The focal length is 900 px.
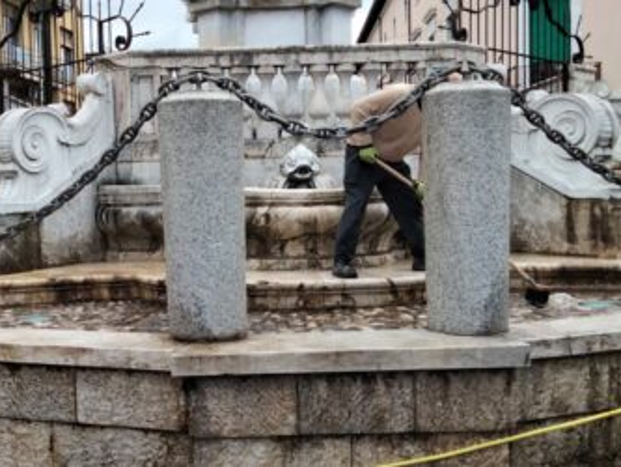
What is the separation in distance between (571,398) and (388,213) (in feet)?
8.11

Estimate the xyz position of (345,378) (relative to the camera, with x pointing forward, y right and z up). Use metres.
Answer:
(4.04, 0.15, -0.64)

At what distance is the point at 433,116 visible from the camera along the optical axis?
4335mm

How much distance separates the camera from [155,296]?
5.83m

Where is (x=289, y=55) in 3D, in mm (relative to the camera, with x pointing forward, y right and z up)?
(7476, -173, 1470)

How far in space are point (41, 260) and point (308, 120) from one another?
7.99 feet

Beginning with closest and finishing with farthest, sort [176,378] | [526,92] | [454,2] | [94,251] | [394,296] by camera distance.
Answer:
[176,378], [394,296], [94,251], [526,92], [454,2]

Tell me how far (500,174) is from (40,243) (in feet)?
11.9

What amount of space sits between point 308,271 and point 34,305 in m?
1.88

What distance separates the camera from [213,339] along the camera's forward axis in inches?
165

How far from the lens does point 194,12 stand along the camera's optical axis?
9034 mm

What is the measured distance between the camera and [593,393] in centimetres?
443

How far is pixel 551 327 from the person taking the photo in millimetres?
4445

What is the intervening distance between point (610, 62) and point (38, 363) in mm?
22832

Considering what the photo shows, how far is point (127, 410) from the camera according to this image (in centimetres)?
411

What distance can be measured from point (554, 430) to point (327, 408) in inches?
43.2

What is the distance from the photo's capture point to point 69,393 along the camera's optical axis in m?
4.16

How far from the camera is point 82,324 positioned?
17.1 ft

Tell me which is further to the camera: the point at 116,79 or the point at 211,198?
the point at 116,79

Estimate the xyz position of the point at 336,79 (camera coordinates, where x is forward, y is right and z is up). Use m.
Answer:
(7.48, 0.21, 1.26)

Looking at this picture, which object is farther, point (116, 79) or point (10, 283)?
point (116, 79)

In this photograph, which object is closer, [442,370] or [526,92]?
[442,370]

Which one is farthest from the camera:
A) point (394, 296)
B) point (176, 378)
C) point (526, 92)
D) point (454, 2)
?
point (454, 2)
